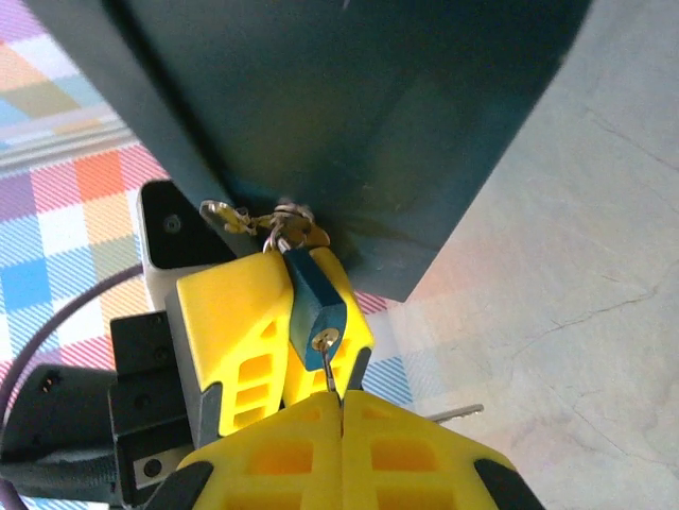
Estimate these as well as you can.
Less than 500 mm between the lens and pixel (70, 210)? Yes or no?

No.

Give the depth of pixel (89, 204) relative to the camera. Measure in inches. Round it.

Close to 32 in.

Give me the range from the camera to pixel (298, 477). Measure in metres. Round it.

That's 0.06 m.

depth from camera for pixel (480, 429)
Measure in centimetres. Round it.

Around 34 cm.

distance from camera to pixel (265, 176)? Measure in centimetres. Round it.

That's 10 cm.

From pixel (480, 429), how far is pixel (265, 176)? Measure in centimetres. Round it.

That's roughly 32 cm.

